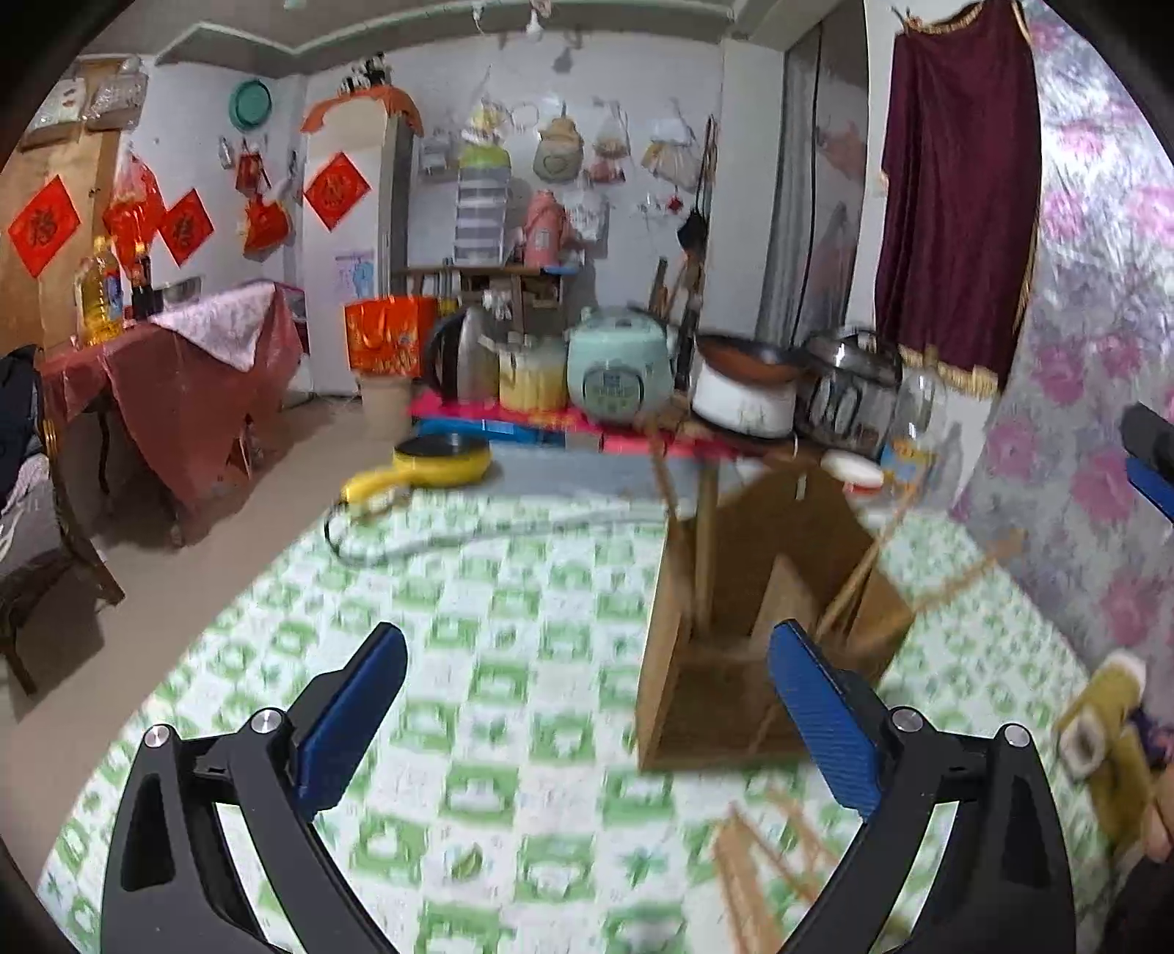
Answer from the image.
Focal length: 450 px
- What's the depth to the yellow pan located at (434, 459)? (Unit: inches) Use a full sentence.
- Measured from the camera, the yellow pan located at (434, 459) is 24.5 inches away.
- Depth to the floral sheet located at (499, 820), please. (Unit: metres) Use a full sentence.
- Relative to the camera, the floral sheet located at (499, 820) sits at a depth of 0.209 metres.
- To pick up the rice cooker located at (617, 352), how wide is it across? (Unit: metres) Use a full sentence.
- The width across the rice cooker located at (617, 352) works out to 0.200 metres.
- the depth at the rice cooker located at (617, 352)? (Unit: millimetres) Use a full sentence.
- Measured from the camera, the rice cooker located at (617, 352) is 809 millimetres away.
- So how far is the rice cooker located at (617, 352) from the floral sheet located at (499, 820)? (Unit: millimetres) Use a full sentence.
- The rice cooker located at (617, 352) and the floral sheet located at (499, 820) are 763 millimetres apart.
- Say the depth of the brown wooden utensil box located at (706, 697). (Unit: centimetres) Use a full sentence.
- Relative to the camera, the brown wooden utensil box located at (706, 697) sits at a depth of 21.8 centimetres.
